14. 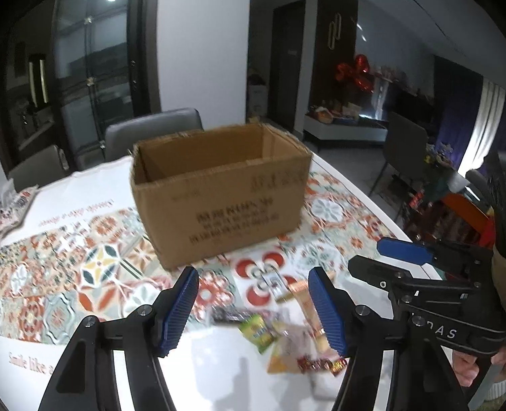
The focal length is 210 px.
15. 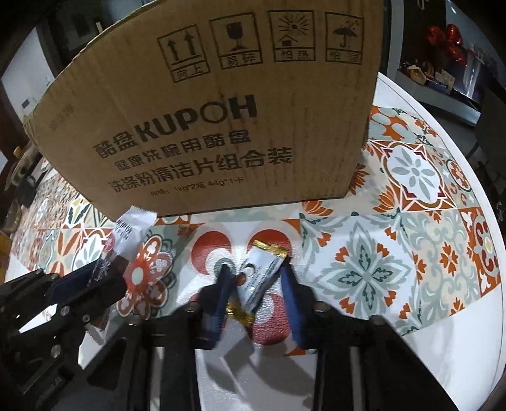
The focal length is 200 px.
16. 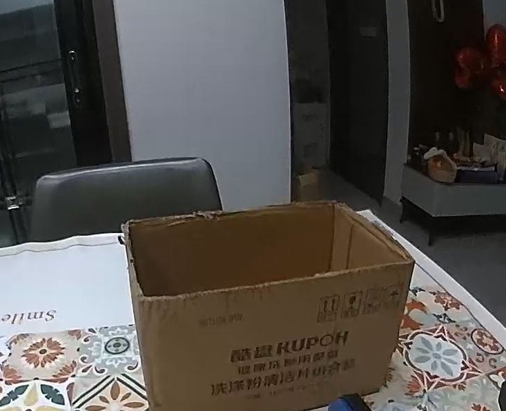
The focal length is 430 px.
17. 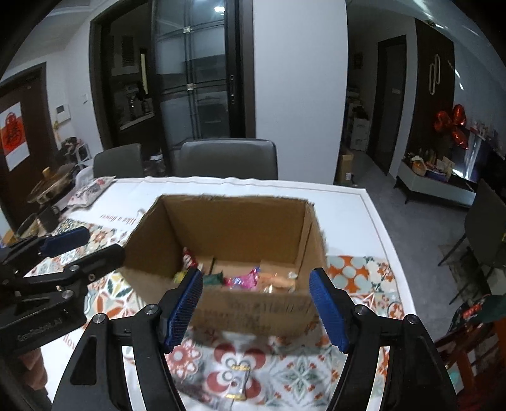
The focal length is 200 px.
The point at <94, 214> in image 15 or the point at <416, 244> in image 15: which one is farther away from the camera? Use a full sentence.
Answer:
In terms of distance to the camera, between the point at <94, 214> in image 15 and the point at <416, 244> in image 15 the larger belongs to the point at <94, 214> in image 15.
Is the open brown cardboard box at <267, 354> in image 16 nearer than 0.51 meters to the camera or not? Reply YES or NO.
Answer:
YES
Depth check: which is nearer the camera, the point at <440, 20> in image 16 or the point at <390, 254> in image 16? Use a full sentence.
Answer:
Of the point at <440, 20> in image 16 and the point at <390, 254> in image 16, the camera is closer to the point at <390, 254> in image 16.
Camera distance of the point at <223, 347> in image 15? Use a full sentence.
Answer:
The photo places the point at <223, 347> in image 15 at a depth of 0.108 meters.
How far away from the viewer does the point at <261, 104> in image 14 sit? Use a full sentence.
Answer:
The range from the camera to the point at <261, 104> in image 14 is 3.380 meters.
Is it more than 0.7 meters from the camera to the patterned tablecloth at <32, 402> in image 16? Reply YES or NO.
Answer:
NO
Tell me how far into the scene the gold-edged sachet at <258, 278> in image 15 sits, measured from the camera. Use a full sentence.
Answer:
From the lens, the gold-edged sachet at <258, 278> in image 15 is about 0.126 meters away.
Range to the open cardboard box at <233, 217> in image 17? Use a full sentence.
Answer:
Judging by eye, the open cardboard box at <233, 217> in image 17 is 0.295 meters from the camera.
